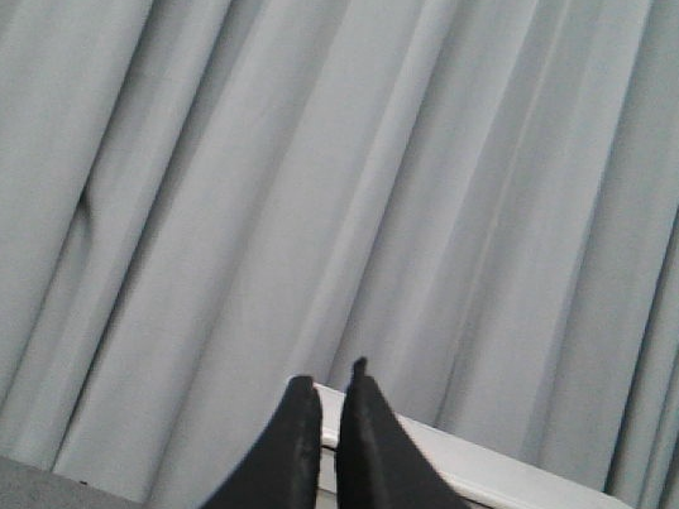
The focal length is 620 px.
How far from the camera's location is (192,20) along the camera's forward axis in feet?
2.275

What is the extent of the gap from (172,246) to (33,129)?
0.192 metres

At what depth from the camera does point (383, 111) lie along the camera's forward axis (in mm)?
737

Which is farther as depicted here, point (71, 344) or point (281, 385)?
point (281, 385)

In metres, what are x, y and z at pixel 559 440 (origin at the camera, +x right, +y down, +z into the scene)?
(0.273, 0.230, 0.785)

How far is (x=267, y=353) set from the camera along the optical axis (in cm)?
72.7

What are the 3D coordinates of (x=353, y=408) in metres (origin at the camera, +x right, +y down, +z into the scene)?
(0.002, 0.024, 0.097)

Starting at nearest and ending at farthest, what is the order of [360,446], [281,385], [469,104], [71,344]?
[360,446] → [71,344] → [281,385] → [469,104]

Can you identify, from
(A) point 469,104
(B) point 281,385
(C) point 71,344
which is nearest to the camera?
(C) point 71,344

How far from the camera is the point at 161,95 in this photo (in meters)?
0.688

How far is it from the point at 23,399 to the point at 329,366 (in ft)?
1.089

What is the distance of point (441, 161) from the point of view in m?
0.773

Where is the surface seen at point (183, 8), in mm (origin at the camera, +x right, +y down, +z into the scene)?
(-177, -280, 706)

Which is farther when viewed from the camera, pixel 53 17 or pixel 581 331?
pixel 581 331

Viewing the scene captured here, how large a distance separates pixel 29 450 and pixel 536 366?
571 millimetres

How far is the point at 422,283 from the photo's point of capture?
0.742 meters

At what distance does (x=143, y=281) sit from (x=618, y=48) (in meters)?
0.639

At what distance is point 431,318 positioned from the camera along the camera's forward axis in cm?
74.9

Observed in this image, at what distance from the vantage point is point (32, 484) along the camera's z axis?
62.4 cm

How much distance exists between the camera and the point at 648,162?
0.805 metres

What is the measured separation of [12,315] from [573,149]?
674 mm

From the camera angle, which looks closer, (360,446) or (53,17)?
(360,446)

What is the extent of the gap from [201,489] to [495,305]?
1.341 feet
